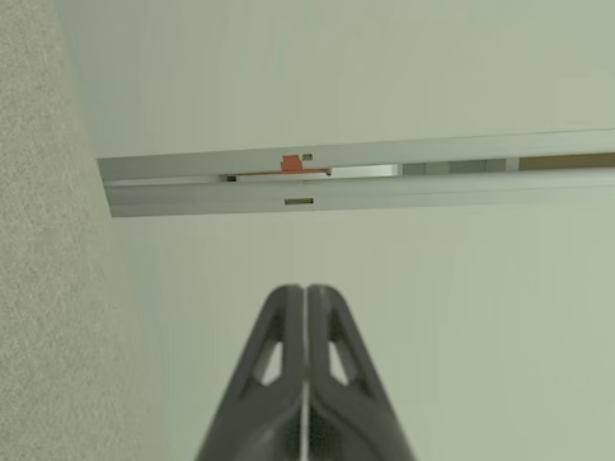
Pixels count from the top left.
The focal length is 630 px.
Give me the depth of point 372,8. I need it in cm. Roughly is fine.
67 centimetres
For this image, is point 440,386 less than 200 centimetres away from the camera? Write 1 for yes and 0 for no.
1
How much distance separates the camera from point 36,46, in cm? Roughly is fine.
34 centimetres
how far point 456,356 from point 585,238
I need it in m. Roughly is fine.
0.24 metres
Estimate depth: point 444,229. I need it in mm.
787 millimetres
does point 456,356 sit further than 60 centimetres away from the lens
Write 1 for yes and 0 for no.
1
